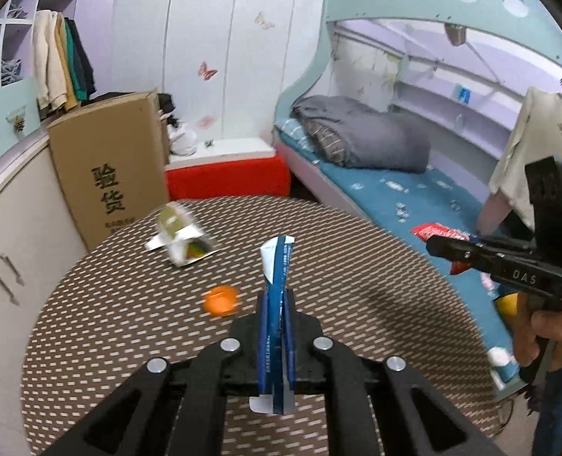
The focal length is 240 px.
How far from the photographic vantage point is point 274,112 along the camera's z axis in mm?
1590

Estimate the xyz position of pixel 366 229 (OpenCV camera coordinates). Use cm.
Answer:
(13.6, 0.2, 35.7)

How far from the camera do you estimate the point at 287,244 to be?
5.62 inches

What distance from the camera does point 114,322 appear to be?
18.6 cm

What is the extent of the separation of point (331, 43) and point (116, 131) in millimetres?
1585

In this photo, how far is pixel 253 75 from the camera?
135.1cm

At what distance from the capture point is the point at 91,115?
55.6 cm

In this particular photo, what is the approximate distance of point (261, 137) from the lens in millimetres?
1675

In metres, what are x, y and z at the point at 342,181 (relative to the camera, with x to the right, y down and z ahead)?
(0.310, -0.233, 1.139)

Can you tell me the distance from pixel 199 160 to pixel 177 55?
732mm

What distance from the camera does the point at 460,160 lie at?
1.418 meters

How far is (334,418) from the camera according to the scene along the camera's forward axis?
0.045 meters

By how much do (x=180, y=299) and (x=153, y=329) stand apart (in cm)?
4.5

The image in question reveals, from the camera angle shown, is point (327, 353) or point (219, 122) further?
point (219, 122)

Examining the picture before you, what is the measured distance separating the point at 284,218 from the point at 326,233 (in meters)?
0.067

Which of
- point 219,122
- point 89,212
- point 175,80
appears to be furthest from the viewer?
point 219,122

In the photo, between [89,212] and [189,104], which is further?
[189,104]

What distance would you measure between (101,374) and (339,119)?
1.468 meters

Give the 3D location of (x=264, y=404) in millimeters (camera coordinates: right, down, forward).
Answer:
(-7, 85, 90)

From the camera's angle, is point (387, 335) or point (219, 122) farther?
point (219, 122)

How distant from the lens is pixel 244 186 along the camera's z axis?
57.23 inches

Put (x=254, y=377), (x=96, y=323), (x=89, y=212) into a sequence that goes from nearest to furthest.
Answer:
(x=254, y=377)
(x=96, y=323)
(x=89, y=212)

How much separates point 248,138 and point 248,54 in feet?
2.052
